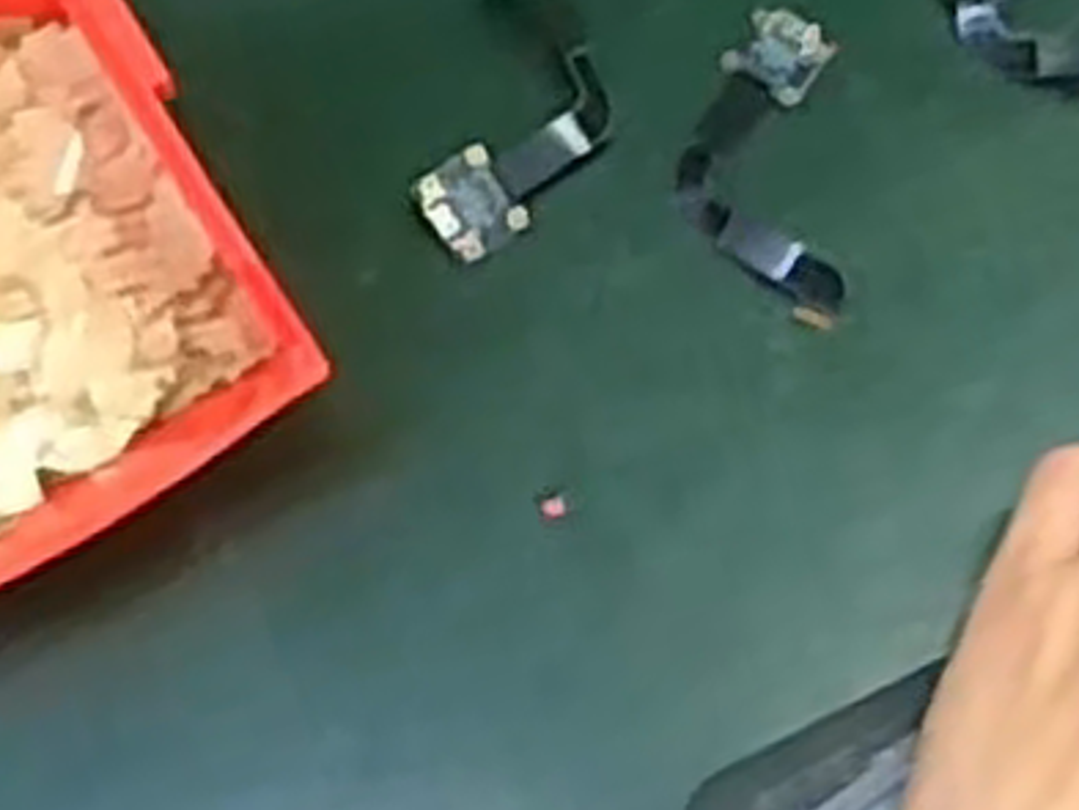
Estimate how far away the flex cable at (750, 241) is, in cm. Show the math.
Opposite edges: (783, 6), (797, 320)
Actual span ≈ 7.2 cm
Span in pixels = √((797 − 783)² + (320 − 6)²) = 314 px
Focal length ≈ 2010 px
Depth = focal length × actual span / span in pixels = 2010 × 7.2 / 314 = 46.1 cm
